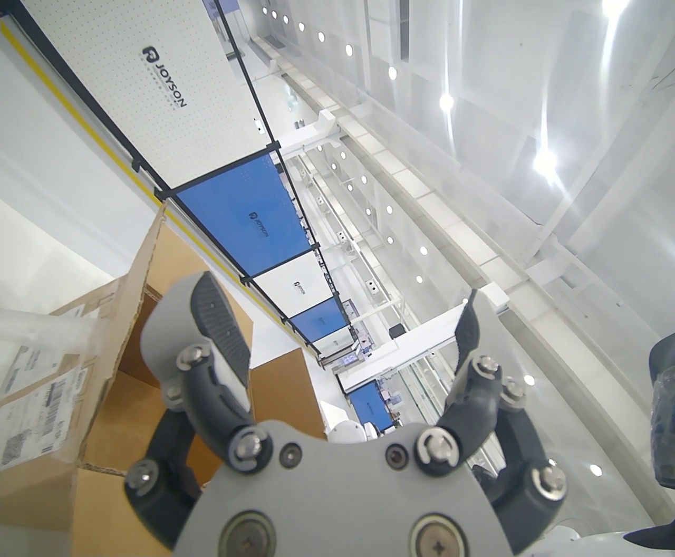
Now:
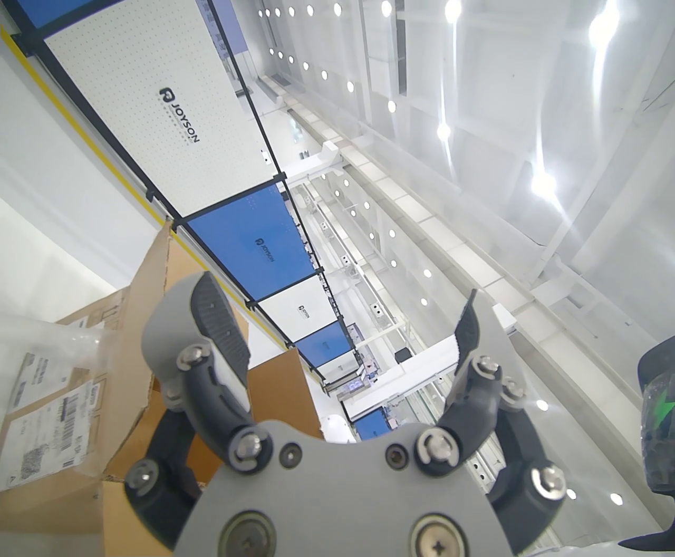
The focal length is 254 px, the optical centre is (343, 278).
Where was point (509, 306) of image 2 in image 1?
[503, 284]
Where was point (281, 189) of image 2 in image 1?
[276, 160]
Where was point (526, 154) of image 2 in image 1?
[530, 130]
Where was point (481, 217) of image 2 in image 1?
[481, 194]
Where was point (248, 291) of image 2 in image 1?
[242, 267]
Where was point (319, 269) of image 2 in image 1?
[315, 245]
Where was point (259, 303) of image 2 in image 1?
[254, 278]
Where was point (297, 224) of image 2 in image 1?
[292, 199]
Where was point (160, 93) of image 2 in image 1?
[143, 52]
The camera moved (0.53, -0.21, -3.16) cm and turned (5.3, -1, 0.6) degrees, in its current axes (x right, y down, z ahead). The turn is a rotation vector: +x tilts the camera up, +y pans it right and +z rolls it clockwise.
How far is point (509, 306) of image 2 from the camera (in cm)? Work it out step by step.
Same point in image 1: (503, 284)
Lens distortion: small
Corrected for the turn = (503, 284) rotated by (-5.3, 1, -0.6) degrees = (510, 306)
Disparity in x = 510 − 509 = 1 px, too small to triangulate
Depth ≈ 496.3 cm
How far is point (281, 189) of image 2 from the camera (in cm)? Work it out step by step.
Same point in image 1: (276, 160)
Lens distortion: small
Corrected for the turn = (276, 160) rotated by (-5.3, 1, -0.6) degrees = (282, 189)
Disparity in x = 282 − 281 = 1 px, too small to triangulate
Depth ≈ 261.7 cm
